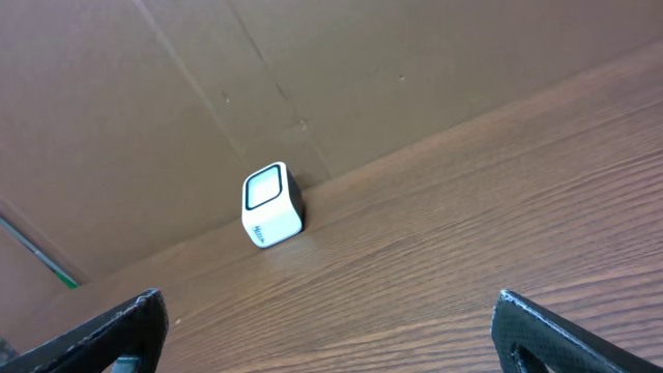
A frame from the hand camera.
Looking at this photo, what's the depth of the scanner seen at x=271, y=204? [cm]
Roughly 53.7 cm from the viewpoint.

Camera distance of pixel x=466, y=106? [cm]
The camera is 57.8 cm from pixel x=466, y=106.

So how far is the scanner seen at x=271, y=204 from pixel x=89, y=68? [cm]
Around 44.6 cm, point to point.

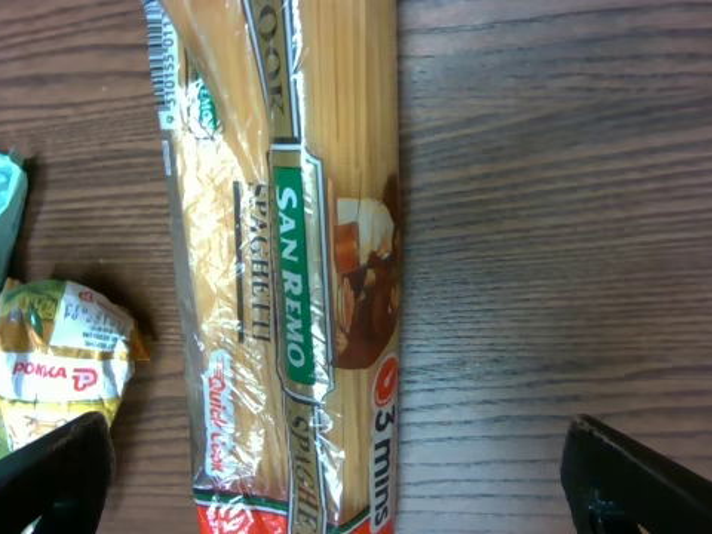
Looking at this photo, what's the depth of the spaghetti pack seen at x=288, y=267? [cm]
Roughly 14.2 cm from the viewpoint.

Camera distance of pixel x=206, y=470? [cm]
The camera is 17.5 cm from pixel x=206, y=470.

So how far is the green sachet seen at x=42, y=370 from the spaghetti pack seen at x=288, y=267? [cm]
Around 10.7 cm, point to point.

